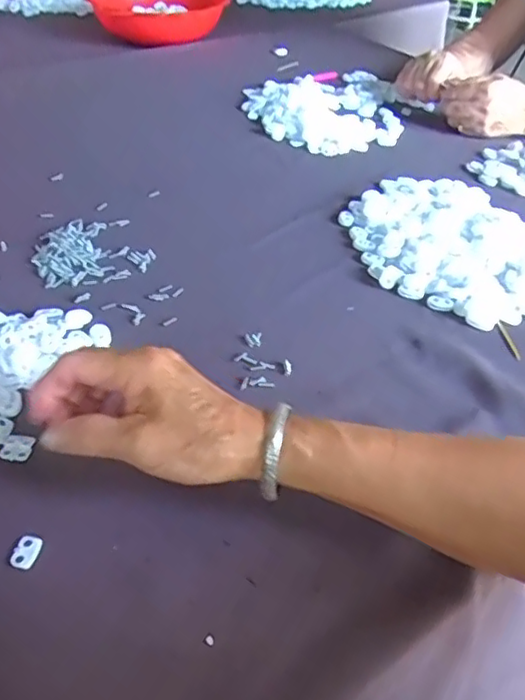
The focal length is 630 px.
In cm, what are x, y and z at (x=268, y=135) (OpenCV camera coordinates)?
(0.8, -27.5, 79.9)

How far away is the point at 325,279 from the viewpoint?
57.5cm

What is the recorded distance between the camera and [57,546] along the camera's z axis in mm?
364

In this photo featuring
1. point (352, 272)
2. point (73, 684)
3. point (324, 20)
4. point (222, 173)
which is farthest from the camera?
point (324, 20)

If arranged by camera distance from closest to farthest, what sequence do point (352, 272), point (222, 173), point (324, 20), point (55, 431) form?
point (55, 431), point (352, 272), point (222, 173), point (324, 20)

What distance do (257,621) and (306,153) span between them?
1.893 feet

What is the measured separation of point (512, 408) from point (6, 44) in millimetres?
1055

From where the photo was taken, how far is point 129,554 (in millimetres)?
362

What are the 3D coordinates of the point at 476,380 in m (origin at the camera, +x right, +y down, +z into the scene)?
(0.162, 0.023, 0.483)

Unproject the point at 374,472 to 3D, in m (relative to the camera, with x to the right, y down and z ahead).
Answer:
(0.059, 0.065, 0.338)

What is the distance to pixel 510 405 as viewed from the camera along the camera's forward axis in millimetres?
471

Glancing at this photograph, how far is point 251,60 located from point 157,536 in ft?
3.123

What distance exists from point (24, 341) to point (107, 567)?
0.635ft

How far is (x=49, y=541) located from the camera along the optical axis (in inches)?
14.39

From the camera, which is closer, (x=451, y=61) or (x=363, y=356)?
(x=363, y=356)

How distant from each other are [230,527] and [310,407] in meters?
0.123

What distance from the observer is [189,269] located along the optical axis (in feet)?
1.842

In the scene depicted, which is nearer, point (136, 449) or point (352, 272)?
point (136, 449)

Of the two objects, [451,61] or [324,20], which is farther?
[324,20]

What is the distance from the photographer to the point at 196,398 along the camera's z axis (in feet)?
1.126

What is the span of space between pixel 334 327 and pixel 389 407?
8.8cm

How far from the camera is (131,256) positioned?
0.577 metres

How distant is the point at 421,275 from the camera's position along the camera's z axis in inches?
22.50
